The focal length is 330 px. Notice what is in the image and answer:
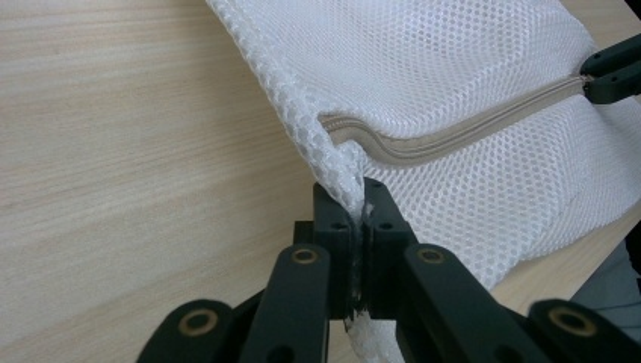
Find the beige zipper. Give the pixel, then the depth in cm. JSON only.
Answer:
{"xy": [455, 132], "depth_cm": 16.5}

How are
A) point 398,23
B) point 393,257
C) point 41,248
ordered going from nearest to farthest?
point 393,257
point 41,248
point 398,23

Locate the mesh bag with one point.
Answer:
(470, 68)

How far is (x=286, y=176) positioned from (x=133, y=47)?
88 millimetres

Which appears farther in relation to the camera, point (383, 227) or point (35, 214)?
point (35, 214)

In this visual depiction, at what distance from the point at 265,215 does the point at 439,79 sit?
119 mm

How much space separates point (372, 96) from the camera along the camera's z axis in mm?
162

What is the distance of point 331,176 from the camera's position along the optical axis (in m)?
0.092

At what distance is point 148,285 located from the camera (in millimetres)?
114

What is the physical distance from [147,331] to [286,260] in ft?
0.239

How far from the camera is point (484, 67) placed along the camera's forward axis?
0.603ft

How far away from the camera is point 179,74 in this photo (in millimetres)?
148

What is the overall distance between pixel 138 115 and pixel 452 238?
0.143m

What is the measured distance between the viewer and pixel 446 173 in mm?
161

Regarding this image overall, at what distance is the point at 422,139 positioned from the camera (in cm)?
15.5

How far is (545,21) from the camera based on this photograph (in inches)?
7.68

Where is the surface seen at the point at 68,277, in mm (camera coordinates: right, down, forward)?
(-82, 31, 106)

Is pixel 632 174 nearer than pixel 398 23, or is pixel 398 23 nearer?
pixel 398 23

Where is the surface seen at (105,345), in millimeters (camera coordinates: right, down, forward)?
(-69, 52, 103)
